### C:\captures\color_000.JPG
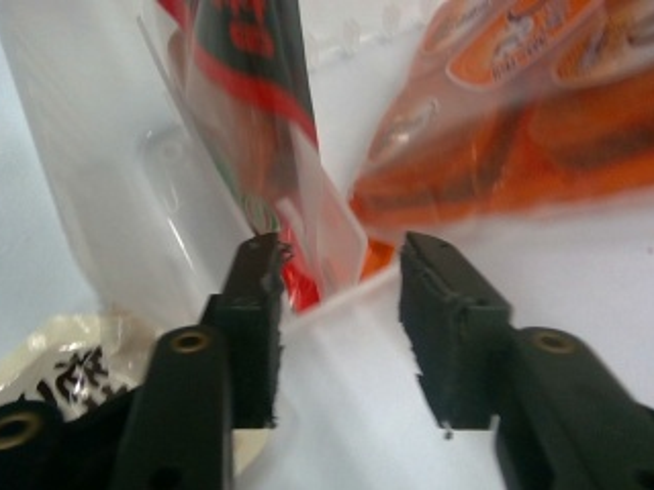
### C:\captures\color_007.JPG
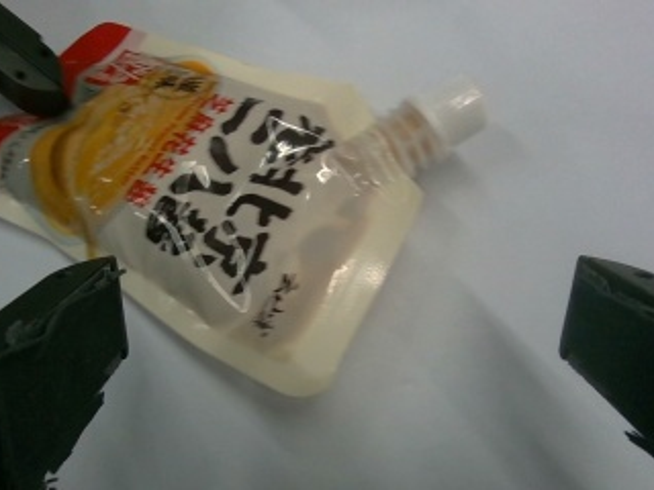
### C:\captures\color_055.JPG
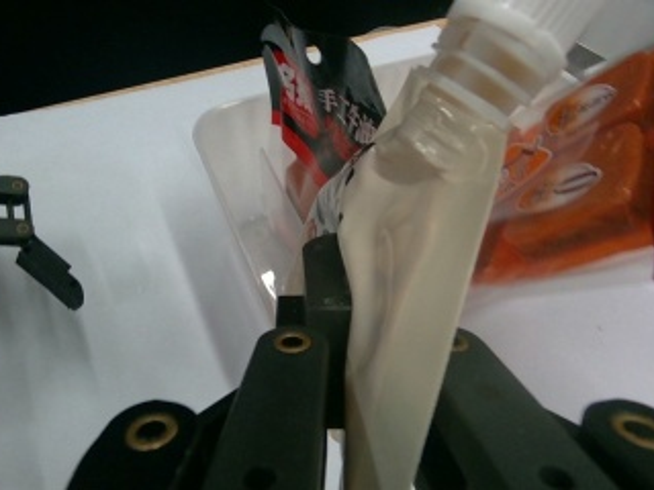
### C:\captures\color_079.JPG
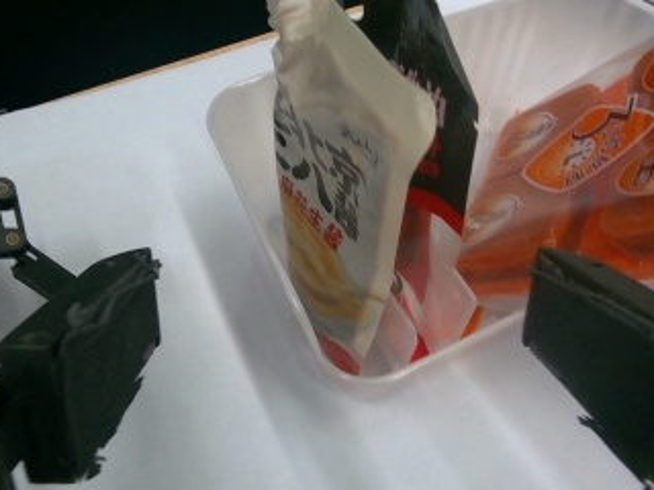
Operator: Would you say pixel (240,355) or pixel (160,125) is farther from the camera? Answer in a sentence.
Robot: My answer is pixel (160,125).
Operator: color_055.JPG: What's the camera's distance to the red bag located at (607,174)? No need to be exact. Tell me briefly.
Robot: Somewhere near 7 inches.
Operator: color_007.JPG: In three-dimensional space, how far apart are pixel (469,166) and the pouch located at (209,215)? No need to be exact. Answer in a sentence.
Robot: That's roughly 3 inches.
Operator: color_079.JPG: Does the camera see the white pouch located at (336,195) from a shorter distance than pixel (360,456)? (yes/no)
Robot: yes
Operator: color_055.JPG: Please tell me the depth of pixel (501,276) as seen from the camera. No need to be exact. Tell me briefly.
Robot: Looks like 9 inches.
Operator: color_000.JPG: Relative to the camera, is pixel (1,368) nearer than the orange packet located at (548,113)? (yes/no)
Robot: no
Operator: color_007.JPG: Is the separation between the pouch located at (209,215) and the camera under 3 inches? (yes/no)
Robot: no
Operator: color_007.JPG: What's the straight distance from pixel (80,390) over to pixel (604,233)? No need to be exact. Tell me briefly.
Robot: Roughly 5 inches in a straight line.
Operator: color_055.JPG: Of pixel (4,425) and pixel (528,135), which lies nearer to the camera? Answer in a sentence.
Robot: Pretty sure it's pixel (4,425).
